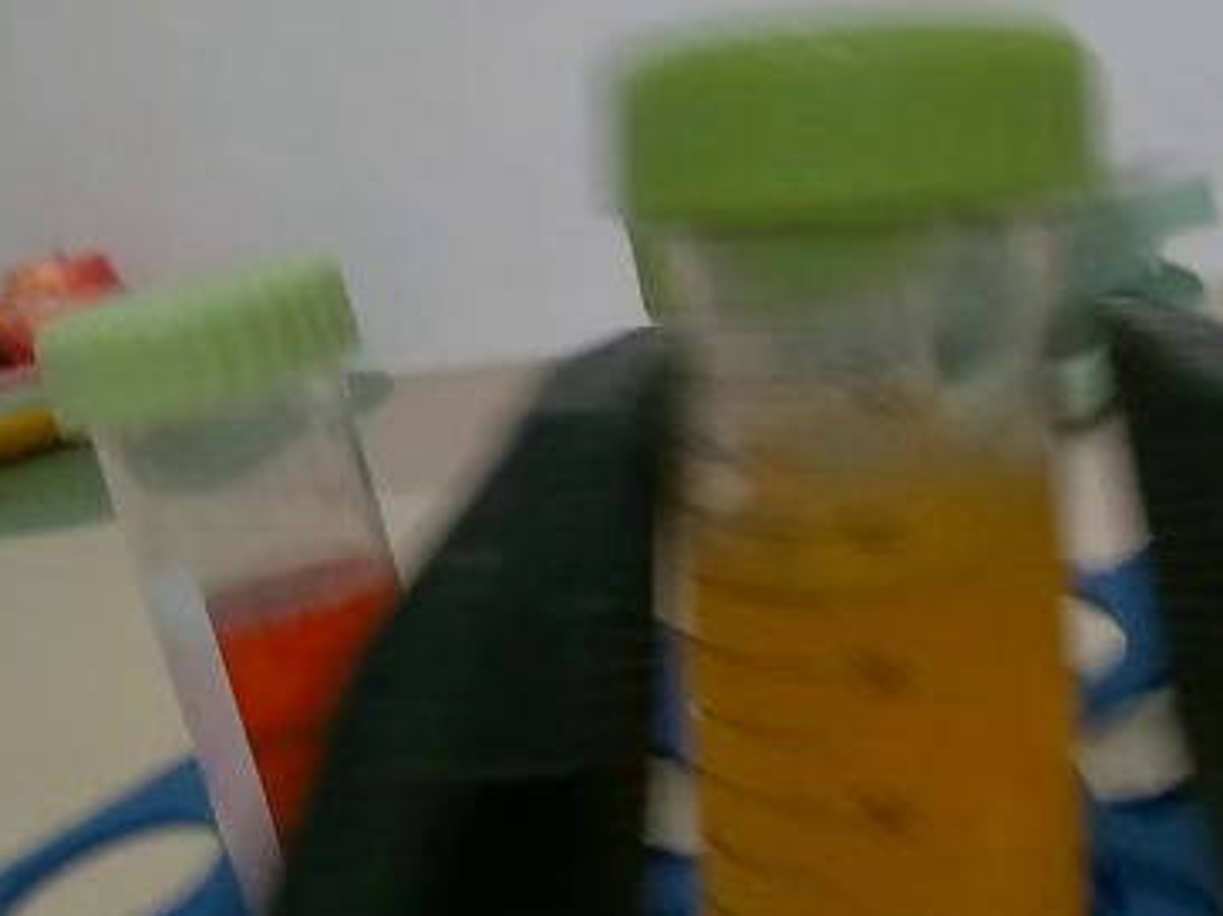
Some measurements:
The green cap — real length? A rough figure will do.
I'd put the green cap at 3 cm.
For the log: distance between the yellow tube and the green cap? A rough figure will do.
I get 4 cm.
